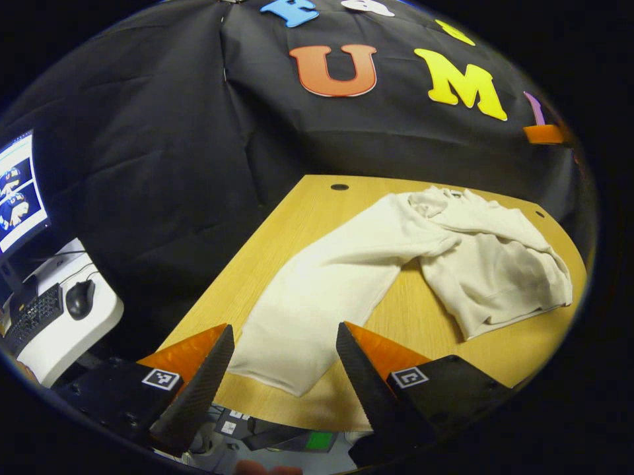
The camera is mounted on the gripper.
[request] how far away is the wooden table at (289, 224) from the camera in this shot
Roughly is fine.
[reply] Roughly 39 centimeters.
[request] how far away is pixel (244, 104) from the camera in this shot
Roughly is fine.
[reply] Roughly 60 centimeters.
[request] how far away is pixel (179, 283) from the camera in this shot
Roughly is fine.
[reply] Roughly 66 centimeters.
